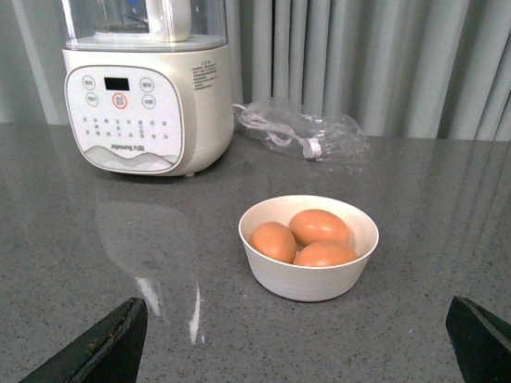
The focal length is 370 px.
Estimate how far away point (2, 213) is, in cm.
43.0
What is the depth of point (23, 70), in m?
0.720
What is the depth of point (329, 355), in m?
0.255
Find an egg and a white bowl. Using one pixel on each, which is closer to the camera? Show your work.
Egg: pixel (319, 225), depth ≈ 33.2 cm
White bowl: pixel (304, 284), depth ≈ 28.2 cm
Comparison: 28.2 < 33.2
Closer: white bowl
